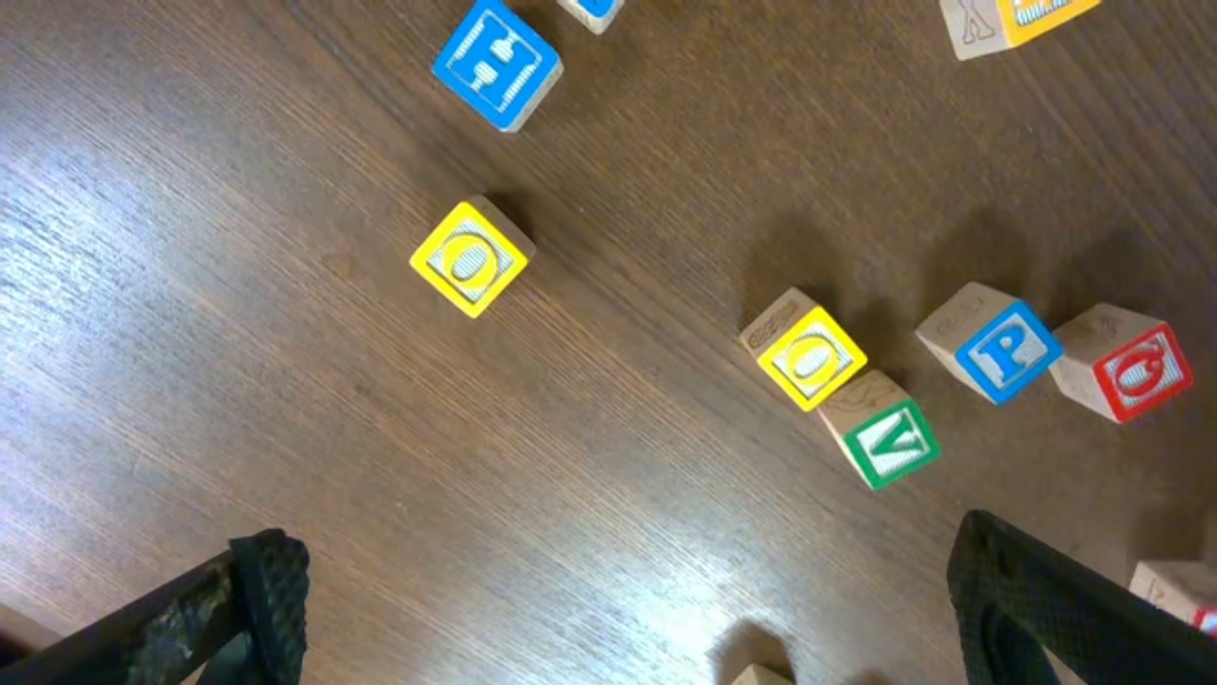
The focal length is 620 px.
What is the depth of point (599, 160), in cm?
23.2
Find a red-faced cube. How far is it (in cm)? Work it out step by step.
Location: (1122, 370)
Edges: (1091, 310), (1142, 413)
Size in pixels = √((1142 − 1091)² + (413 − 310)²) = 115 px
True size ≈ 4.3 cm
Distance = focal length × true size ÷ size in pixels = 620 × 4.3 ÷ 115 = 23.2 cm
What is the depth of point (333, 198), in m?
0.235
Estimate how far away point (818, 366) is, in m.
0.226
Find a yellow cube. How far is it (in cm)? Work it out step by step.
Location: (795, 341)
Edges: (768, 311), (838, 388)
Size in pixels = √((838 − 768)² + (388 − 311)²) = 104 px
True size ≈ 3.9 cm
Distance = focal length × true size ÷ size in pixels = 620 × 3.9 ÷ 104 = 23.2 cm
